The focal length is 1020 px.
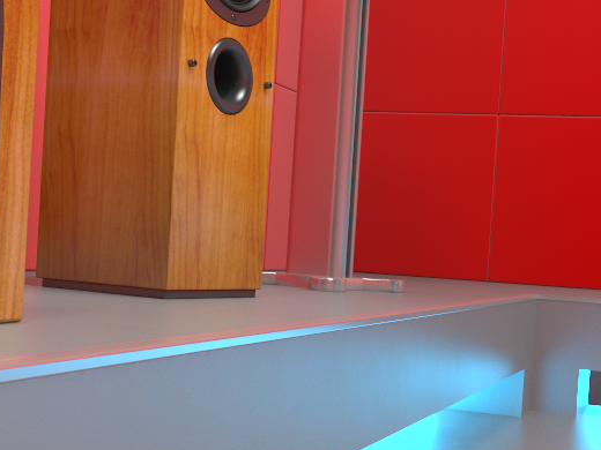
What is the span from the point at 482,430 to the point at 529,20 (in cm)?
153

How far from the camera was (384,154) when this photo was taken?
316 cm

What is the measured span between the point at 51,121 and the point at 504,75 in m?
1.88

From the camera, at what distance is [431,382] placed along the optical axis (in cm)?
142

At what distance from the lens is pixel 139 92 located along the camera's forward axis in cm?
134

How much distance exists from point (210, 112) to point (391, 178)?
184 cm

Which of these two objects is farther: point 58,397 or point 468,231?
point 468,231

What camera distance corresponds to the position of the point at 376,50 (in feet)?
10.5

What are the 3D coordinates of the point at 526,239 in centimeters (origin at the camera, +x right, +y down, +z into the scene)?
(67, 4, 298)

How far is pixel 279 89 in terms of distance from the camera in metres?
2.79

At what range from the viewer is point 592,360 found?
83.4 inches

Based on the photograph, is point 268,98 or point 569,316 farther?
point 569,316

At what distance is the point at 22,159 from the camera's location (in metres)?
0.88

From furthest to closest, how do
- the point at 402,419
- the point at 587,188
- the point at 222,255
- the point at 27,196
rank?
the point at 587,188 → the point at 222,255 → the point at 402,419 → the point at 27,196

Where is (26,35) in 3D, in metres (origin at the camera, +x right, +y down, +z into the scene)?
(-0.22, -0.15, 0.87)

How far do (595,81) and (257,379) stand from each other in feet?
7.47

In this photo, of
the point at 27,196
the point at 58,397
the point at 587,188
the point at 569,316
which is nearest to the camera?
the point at 58,397

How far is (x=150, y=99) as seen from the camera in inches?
52.3

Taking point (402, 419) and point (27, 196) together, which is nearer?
point (27, 196)

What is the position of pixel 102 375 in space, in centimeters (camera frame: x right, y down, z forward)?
(-13, 10, 68)

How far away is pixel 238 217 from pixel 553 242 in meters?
1.74

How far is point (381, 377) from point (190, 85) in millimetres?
442

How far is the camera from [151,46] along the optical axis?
1332mm
